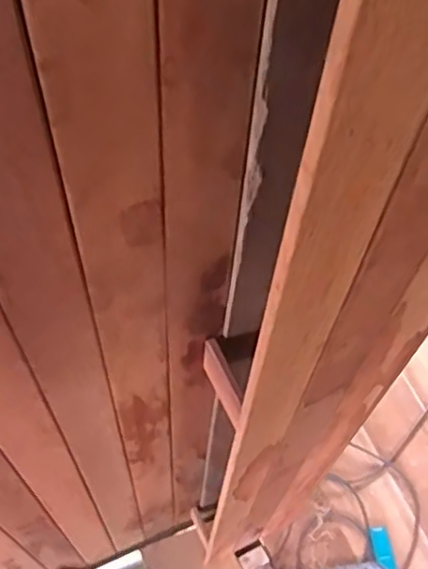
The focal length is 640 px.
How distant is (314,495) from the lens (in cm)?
145.7

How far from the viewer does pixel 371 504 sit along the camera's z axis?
4.771 ft

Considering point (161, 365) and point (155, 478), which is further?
point (155, 478)

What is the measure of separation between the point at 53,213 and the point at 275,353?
0.633 ft

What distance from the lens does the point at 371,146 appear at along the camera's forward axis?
33.1cm

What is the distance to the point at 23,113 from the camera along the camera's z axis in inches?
14.53

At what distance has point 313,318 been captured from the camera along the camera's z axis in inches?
18.77

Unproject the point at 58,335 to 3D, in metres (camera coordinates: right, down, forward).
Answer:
(-0.136, 0.046, 0.566)

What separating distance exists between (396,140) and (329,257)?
9.6cm

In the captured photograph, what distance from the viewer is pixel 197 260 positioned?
0.554m

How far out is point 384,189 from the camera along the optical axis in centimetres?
37.6

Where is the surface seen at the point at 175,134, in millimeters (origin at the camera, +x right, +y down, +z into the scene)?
(-25, -94, 426)

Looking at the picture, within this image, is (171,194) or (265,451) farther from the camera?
(265,451)

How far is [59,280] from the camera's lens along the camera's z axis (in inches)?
19.70

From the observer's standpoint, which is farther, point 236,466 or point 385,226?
point 236,466

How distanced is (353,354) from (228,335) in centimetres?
14.5

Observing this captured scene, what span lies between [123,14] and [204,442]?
0.746m

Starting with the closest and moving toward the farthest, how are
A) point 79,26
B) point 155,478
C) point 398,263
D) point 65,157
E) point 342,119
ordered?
point 342,119
point 79,26
point 65,157
point 398,263
point 155,478

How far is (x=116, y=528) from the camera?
1183 millimetres

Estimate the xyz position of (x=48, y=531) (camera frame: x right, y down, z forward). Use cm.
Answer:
(-26.9, 40.3, 100.9)

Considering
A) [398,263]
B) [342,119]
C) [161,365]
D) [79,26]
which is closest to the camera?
[342,119]

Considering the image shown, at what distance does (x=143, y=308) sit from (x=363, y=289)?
0.671ft

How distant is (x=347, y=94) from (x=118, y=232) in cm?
23.8
